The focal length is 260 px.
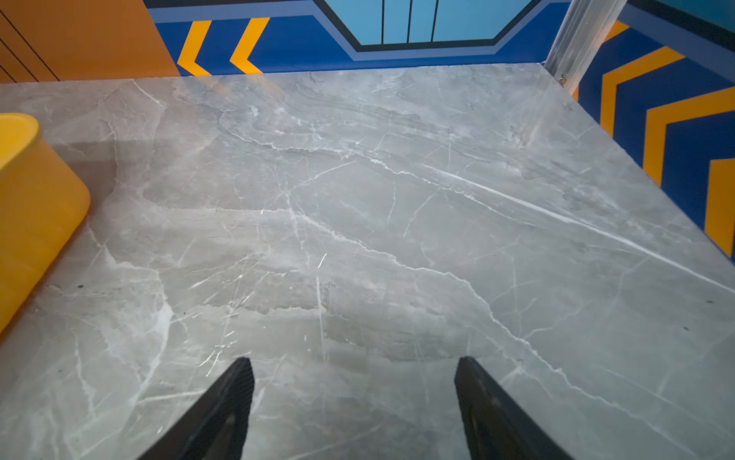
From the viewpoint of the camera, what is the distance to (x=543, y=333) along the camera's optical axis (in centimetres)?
15.0

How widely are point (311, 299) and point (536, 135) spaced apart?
26.4 cm

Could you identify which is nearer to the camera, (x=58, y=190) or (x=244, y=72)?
(x=58, y=190)

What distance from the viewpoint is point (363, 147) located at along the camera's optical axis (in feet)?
0.859

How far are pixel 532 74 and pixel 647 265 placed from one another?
270 mm

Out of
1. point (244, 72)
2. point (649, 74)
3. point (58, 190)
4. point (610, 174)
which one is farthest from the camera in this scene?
point (244, 72)

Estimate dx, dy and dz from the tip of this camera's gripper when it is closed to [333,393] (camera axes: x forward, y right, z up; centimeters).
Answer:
(4.4, -1.3, -3.4)

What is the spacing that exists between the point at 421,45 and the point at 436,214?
0.303 m

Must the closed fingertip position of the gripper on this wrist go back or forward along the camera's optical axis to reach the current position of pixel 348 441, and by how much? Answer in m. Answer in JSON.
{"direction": "forward", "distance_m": 0.032}

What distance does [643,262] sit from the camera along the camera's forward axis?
17.5 cm

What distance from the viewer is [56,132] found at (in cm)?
30.0

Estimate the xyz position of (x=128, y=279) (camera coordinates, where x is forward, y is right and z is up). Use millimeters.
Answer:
(182, -164, -37)

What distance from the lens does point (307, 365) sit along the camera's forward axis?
0.146 m

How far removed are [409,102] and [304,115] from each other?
12.6cm

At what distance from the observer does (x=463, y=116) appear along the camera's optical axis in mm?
287

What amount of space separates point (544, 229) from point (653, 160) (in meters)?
0.214

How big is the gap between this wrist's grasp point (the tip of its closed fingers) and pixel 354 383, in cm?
5.5

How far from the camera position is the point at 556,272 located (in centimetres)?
17.2

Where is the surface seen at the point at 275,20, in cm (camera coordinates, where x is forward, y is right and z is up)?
(36.4, -12.0, 26.8)

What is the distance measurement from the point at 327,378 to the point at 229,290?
8.6cm

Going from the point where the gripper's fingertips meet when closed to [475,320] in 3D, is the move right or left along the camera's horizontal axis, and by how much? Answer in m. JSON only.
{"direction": "right", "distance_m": 0.071}

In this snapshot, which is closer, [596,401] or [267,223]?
[596,401]

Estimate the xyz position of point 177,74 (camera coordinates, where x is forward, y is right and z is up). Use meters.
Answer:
(0.412, -0.293, 0.222)

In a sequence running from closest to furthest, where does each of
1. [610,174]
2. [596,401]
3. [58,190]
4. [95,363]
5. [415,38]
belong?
[596,401] < [95,363] < [58,190] < [610,174] < [415,38]

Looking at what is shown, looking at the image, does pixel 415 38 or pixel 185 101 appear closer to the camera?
pixel 185 101

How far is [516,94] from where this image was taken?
0.311m

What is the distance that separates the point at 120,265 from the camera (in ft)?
0.621
